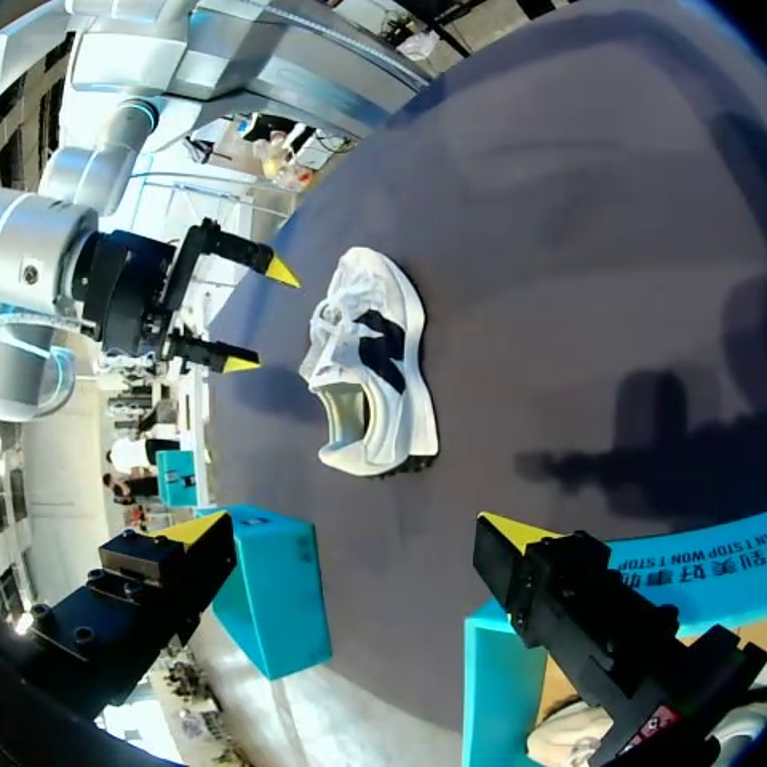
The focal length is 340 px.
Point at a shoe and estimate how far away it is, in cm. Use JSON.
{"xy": [360, 366], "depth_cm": 33.8}
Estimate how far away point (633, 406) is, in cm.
20.4
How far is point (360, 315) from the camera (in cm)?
37.0
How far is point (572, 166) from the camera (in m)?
0.228
